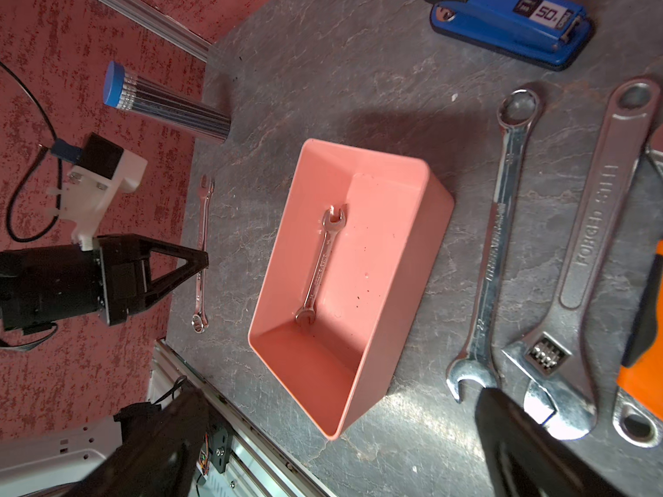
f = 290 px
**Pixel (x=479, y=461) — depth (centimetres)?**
25.3 cm

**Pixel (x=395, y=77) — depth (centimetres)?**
34.7 cm

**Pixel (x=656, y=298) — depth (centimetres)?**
18.3 cm

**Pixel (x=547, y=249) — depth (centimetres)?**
23.3 cm

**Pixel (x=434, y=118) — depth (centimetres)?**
30.8 cm

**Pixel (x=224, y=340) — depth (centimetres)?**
55.2 cm

